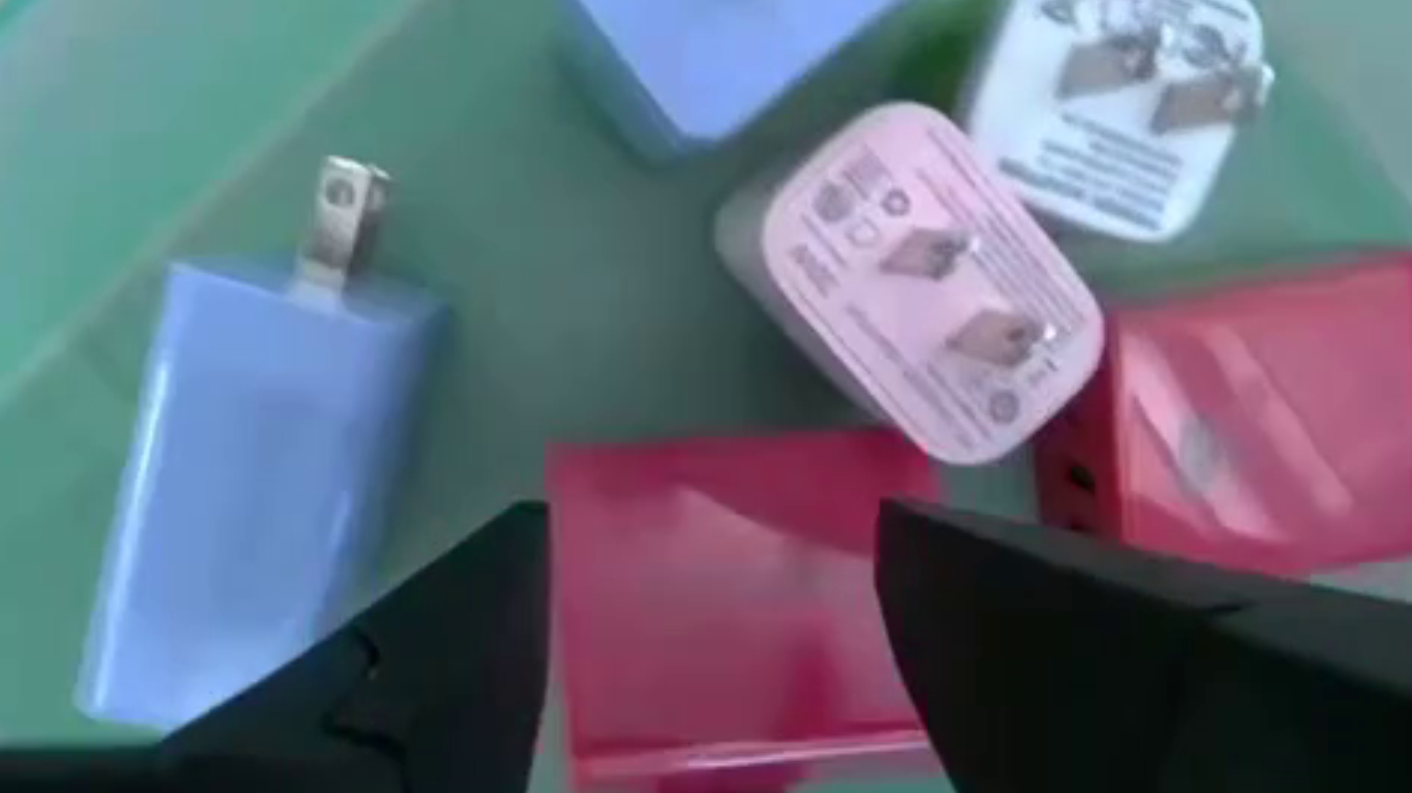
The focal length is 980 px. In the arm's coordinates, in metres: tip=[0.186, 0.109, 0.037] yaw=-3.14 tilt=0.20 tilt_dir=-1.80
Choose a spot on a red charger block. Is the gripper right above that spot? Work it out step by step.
Red charger block: pixel (1260, 447)
Spot straight below the gripper: (711, 497)
Gap right in the picture ≈ 0.080 m
Gap up in the picture ≈ 0.005 m
Picture right, in the arm's axes = (cos(yaw), sin(yaw)) = (cos(-3.14), sin(-3.14)) = (-1.000, -0.002)
Picture up, in the arm's axes = (-sin(yaw), cos(yaw)) = (0.002, -1.000)
Move = gap right × picture right + gap up × picture up = 0.080 × (-1.000, -0.002) + 0.005 × (0.002, -1.000) = (-0.080, -0.005) m
Goal = tip + move = (0.186, 0.109) + (-0.080, -0.005) = (0.106, 0.104) m
Length of the move = √((-0.080)² + (-0.005)²) = 0.080 m
Lined up (within 0.02 m)? 0.080 ≥ 0.02, so no
